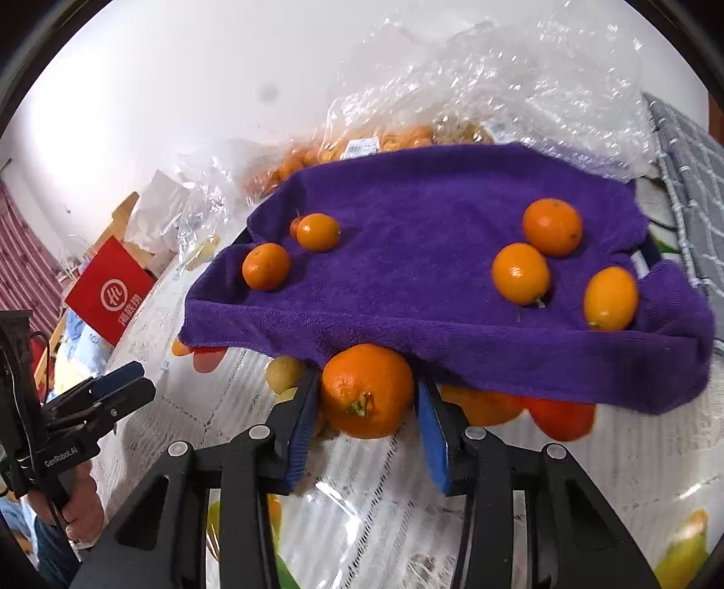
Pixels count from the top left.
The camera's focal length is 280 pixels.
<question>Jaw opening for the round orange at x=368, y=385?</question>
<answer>Roughly 1.5 in.</answer>
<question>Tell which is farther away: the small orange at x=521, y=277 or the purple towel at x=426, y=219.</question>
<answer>The purple towel.</answer>
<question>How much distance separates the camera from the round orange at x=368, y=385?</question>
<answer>Roughly 4.1 in.</answer>
